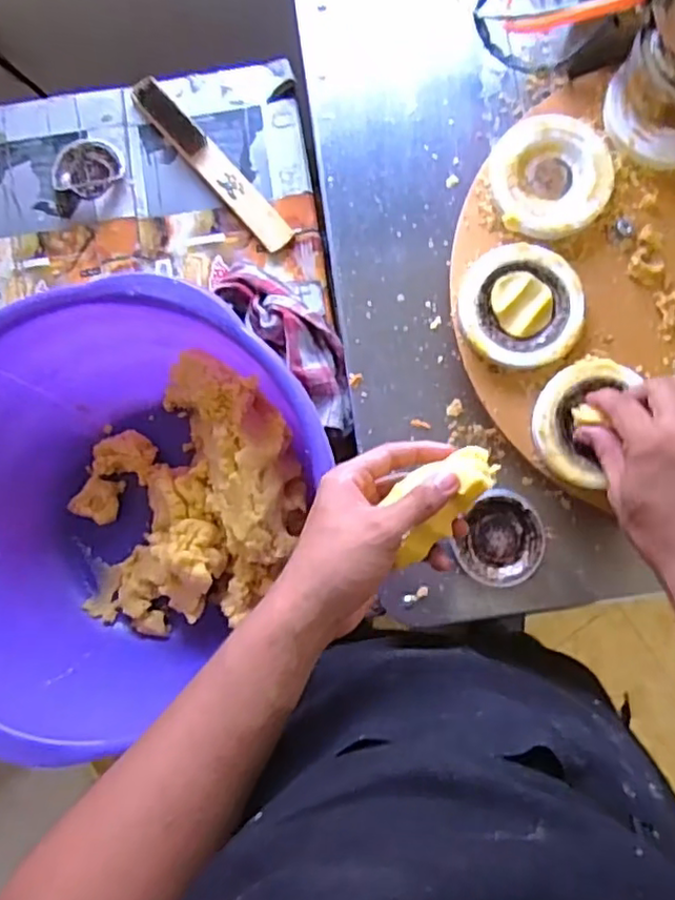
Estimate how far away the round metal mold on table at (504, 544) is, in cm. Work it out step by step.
Endpoints: (522, 497), (479, 583)
Real size ≈ 8.4 cm
Size in the image = √((522 - 479)² + (583 - 497)²) = 96 px
Focal length ≈ 660 px
Distance = focal length · real size / size in the image = 660 · 8.4 / 96 = 57.8 cm
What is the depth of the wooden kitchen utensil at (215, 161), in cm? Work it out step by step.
Endpoints: (137, 84), (286, 246)
Real size ≈ 22.8 cm
Size in the image = √((286 - 137)² + (246 - 84)²) = 220 px
Distance = focal length · real size / size in the image = 660 · 22.8 / 220 = 68.4 cm
